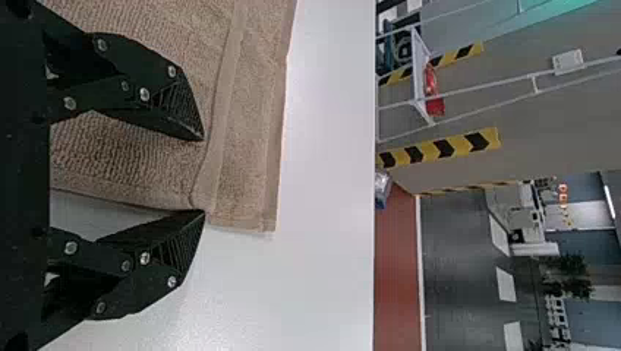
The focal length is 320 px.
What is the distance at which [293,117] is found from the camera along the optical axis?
0.298m

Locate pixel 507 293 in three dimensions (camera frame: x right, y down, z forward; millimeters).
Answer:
(3654, 2269, 5991)

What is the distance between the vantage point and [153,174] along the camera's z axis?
0.594 feet

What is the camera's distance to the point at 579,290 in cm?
1075.6

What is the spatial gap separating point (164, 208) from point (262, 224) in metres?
0.077

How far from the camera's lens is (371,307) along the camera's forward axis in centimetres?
34.8

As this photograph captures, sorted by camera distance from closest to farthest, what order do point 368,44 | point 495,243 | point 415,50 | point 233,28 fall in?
point 233,28
point 368,44
point 415,50
point 495,243

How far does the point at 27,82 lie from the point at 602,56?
220.2 cm

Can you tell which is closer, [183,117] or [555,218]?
[183,117]

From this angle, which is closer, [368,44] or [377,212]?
[368,44]

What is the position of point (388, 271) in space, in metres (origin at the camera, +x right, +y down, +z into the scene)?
(0.517, 0.684, 2.229)

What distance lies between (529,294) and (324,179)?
34.573ft

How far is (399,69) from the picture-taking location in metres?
2.333

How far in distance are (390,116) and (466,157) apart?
0.577 meters

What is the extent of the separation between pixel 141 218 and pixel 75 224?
0.031 metres

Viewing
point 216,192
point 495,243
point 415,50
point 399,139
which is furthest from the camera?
point 495,243

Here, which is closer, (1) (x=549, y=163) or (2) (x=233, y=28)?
(2) (x=233, y=28)

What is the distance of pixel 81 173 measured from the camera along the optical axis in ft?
0.503

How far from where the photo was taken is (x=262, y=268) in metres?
0.238

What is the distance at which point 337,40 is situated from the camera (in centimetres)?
39.0

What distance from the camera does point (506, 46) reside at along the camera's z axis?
1.910 m

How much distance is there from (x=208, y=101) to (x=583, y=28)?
7.266ft

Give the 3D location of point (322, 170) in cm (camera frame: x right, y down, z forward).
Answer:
(0.8, -0.4, 32.0)
